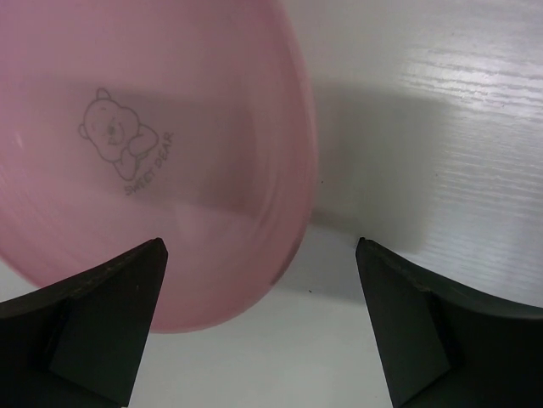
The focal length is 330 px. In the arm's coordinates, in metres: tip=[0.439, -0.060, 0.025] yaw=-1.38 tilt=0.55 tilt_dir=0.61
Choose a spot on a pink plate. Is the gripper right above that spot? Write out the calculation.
Pink plate: at (157, 116)
Spot straight below the gripper: (263, 239)
Gap right in the image ≈ -0.051 m
Gap up in the image ≈ 0.054 m
Image right, in the arm's axes = (cos(yaw), sin(yaw)) = (cos(-1.38), sin(-1.38)) = (0.190, -0.982)
Image up, in the arm's axes = (-sin(yaw), cos(yaw)) = (0.982, 0.190)
Move = gap right × image right + gap up × image up = -0.051 × (0.190, -0.982) + 0.054 × (0.982, 0.190) = (0.043, 0.060) m
New position = tip + move = (0.439, -0.060) + (0.043, 0.060) = (0.482, 0.000) m
Length of the move = √(0.043² + 0.060²) = 0.074 m
Lined up (within 0.02 m)? 0.074 ≥ 0.02, so no
